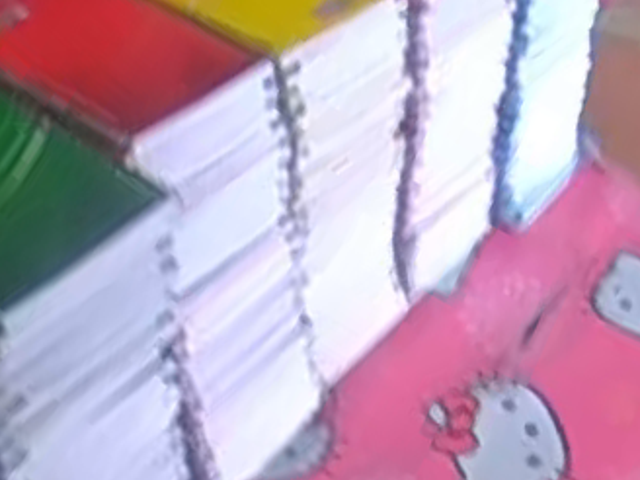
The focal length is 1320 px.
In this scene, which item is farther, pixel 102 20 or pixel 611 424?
pixel 611 424

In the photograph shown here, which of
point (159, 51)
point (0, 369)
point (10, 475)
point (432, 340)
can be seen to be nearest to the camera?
point (0, 369)

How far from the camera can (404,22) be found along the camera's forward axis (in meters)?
0.651

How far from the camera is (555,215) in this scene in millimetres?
852

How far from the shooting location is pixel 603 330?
0.789m

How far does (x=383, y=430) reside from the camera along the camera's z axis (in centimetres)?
73.7

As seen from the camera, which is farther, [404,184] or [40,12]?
[404,184]

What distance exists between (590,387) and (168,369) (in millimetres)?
276

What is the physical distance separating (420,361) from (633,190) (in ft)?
0.687

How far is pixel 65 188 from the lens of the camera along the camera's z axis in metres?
0.512

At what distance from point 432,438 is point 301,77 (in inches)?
9.26

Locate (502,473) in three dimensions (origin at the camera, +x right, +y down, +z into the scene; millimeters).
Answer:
(98, 125, 710)

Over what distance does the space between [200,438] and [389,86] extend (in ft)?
0.644

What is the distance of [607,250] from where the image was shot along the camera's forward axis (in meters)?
0.829

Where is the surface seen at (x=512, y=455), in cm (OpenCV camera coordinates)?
(10.5, 11.7, 71.9)

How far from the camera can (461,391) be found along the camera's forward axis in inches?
29.96

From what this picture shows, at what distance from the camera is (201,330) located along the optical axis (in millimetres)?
614

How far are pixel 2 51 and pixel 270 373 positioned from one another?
20.6 cm

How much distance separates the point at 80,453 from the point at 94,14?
0.655 ft

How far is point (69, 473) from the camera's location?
0.557 meters

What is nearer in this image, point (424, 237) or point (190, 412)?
point (190, 412)

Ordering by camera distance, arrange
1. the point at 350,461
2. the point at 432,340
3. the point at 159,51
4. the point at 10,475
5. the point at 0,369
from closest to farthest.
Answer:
the point at 0,369, the point at 10,475, the point at 159,51, the point at 350,461, the point at 432,340

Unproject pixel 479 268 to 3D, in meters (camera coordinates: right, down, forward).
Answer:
(0.101, 0.018, 0.836)
